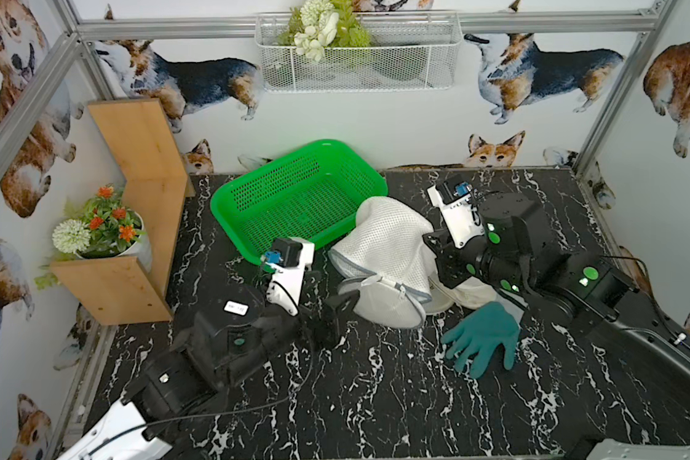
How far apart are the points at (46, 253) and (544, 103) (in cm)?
111.8
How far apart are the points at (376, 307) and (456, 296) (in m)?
0.263
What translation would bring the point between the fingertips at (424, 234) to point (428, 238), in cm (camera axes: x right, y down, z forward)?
0.2, 0.4, -2.5
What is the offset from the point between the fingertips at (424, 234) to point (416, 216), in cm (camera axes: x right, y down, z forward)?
-1.6, -2.8, -1.6
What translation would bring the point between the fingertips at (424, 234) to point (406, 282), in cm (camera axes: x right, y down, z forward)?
-2.7, 7.8, 1.7
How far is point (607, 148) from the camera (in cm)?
118.9
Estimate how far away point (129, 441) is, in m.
0.449
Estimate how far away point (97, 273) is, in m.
0.819
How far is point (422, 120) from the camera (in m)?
1.164
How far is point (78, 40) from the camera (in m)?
0.934
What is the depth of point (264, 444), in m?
0.816
